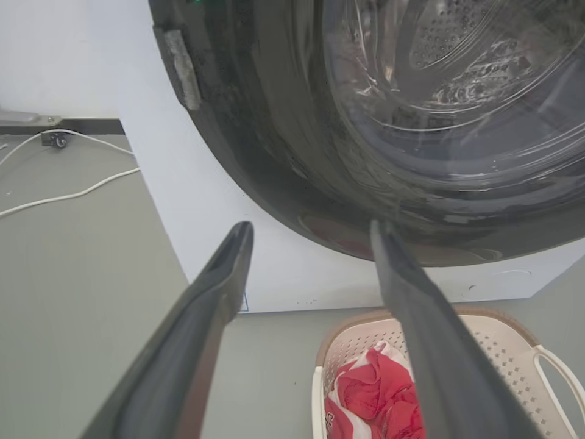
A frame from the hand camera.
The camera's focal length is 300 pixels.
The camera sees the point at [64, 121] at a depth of 0.91 m.
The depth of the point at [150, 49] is 0.21 m.
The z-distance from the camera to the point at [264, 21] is 0.18 m.
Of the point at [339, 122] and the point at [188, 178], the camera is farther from the point at [188, 178].
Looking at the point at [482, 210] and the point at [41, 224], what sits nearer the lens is the point at [482, 210].
